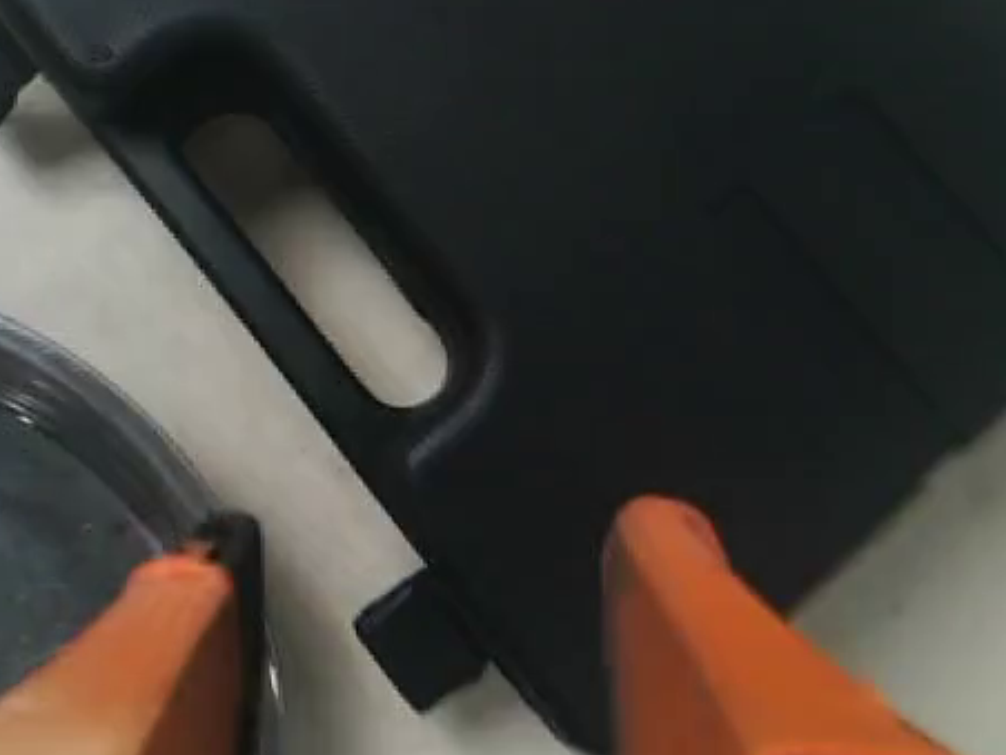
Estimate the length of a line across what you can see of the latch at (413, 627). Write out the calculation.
Actual span ≈ 2.8 cm
Endpoints: (390, 592), (455, 690)
Apparent span = √((455 − 390)² + (690 − 592)²) = 118 px
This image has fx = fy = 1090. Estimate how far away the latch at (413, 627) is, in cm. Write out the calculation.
Depth = focal length × actual span / apparent span = 1090 × 2.8 / 118 = 25.9 cm
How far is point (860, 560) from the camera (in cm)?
30.4
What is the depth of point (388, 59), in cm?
25.9
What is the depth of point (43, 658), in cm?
28.1
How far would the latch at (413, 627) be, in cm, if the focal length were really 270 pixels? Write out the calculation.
Depth = focal length × actual span / apparent span = 270 × 2.8 / 118 = 6.4 cm
